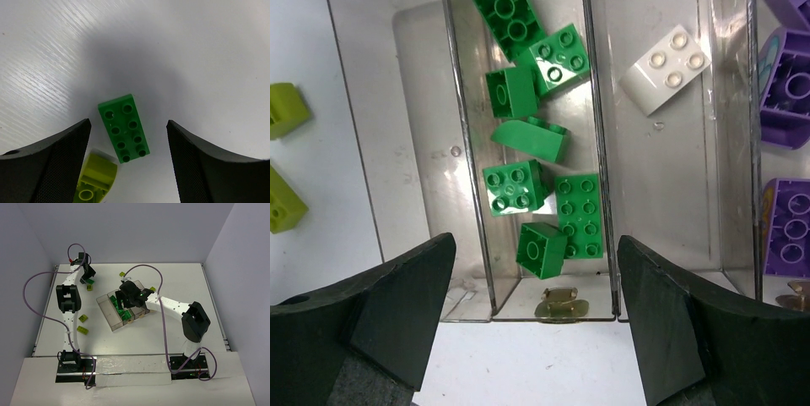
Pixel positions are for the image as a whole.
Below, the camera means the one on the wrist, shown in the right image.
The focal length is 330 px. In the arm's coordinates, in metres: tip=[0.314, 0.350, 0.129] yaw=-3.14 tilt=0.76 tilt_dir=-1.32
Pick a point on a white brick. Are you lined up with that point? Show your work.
White brick: pixel (663, 68)
Where the gripper would land if lowered vertically: (571, 207)
Gap right in the image ~ 0.058 m
Gap up in the image ~ 0.092 m
Image right, in the arm's axes = (cos(yaw), sin(yaw)) = (cos(-3.14), sin(-3.14)) = (-1.000, -0.002)
Image up, in the arm's axes = (-sin(yaw), cos(yaw)) = (0.002, -1.000)
Move = gap right * image right + gap up * image up = 0.058 * (-1.000, -0.002) + 0.092 * (0.002, -1.000) = (-0.058, -0.092) m
Target = tip + move = (0.314, 0.350) + (-0.058, -0.092) = (0.256, 0.258) m
Length of the move = sqrt((-0.058)**2 + (-0.092)**2) = 0.109 m
Lined up (within 0.02 m)? 0.109 >= 0.02, so no
